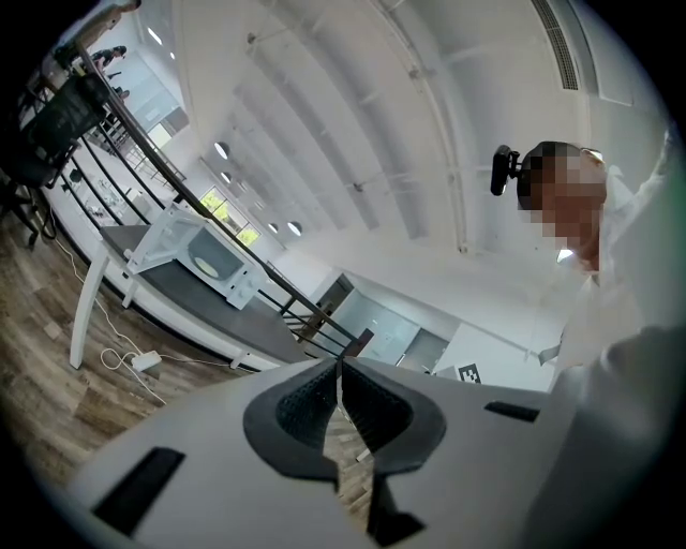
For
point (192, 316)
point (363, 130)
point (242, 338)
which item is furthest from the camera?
point (363, 130)

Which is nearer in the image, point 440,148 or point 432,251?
point 440,148

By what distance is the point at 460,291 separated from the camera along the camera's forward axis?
238.0 cm

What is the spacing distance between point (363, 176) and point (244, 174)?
5.585 meters

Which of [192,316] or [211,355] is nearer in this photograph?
[192,316]

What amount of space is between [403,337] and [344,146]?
497.1 centimetres

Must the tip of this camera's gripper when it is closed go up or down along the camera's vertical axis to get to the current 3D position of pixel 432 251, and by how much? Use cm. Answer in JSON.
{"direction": "up", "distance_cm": 61.3}

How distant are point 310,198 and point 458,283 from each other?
485.4 centimetres

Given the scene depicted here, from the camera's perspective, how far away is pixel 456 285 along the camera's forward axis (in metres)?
2.479

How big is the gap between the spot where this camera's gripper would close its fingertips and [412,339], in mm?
4759

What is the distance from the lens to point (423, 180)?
91.68 inches

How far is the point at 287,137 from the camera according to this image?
11.183 feet

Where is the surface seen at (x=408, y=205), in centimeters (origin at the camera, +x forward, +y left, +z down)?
(303.1, -137.7, -149.2)

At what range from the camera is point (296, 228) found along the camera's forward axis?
4.822m

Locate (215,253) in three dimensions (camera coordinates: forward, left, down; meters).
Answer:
(0.785, 0.716, -0.139)

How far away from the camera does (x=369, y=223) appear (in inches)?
169.27

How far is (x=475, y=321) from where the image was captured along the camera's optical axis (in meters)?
1.989

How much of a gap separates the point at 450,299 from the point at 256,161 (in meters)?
7.192

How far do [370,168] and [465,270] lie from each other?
270.7cm

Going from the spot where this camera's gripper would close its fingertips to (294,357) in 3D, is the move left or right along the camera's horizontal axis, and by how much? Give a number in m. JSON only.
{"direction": "left", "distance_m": 0.290}

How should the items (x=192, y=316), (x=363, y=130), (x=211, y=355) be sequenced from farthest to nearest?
(x=363, y=130) → (x=211, y=355) → (x=192, y=316)

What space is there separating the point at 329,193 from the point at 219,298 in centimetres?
439.5

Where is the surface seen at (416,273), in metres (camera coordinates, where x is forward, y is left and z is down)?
(3.110, -1.508, -0.079)

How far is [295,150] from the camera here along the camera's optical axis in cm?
369.2

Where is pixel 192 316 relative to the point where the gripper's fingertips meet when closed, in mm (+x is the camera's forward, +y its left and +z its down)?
(363, 568, 93)

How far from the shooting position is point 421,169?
2.210m

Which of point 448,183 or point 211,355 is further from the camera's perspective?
point 448,183
